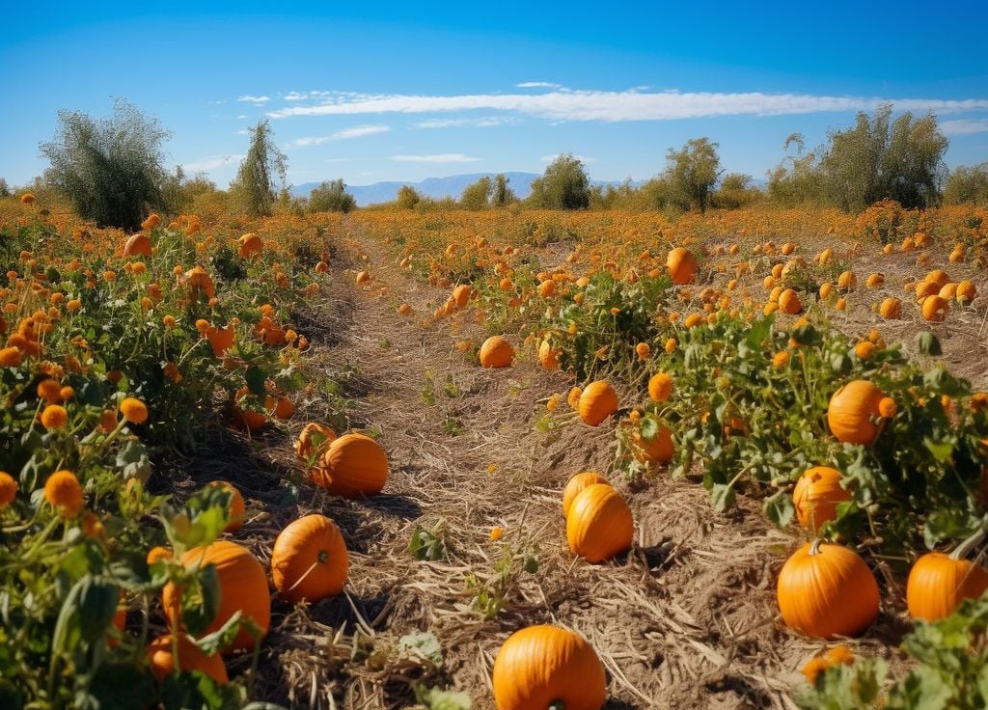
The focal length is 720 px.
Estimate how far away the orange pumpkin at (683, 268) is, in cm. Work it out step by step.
Edges: (680, 246), (680, 285)
True size ≈ 31.7 cm
Apparent size = 285 − 246 = 39 px
Depth = focal length × true size ÷ apparent size = 720 × 31.7 ÷ 39 = 585.2 cm
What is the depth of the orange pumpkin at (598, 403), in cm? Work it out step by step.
Edges: (597, 380), (597, 426)
True size ≈ 27.4 cm
Apparent size = 426 − 380 = 46 px
Depth = focal length × true size ÷ apparent size = 720 × 27.4 ÷ 46 = 428.9 cm
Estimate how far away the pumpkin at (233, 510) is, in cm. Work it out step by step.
Edges: (221, 480), (237, 531)
True size ≈ 20.4 cm
Apparent size = √((237 − 221)² + (531 − 480)²) = 53 px
Depth = focal length × true size ÷ apparent size = 720 × 20.4 ÷ 53 = 277.1 cm
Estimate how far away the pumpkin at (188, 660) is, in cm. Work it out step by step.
Edges: (148, 654), (223, 660)
True size ≈ 20.3 cm
Apparent size = √((223 − 148)² + (660 − 654)²) = 75 px
Depth = focal length × true size ÷ apparent size = 720 × 20.3 ÷ 75 = 194.9 cm
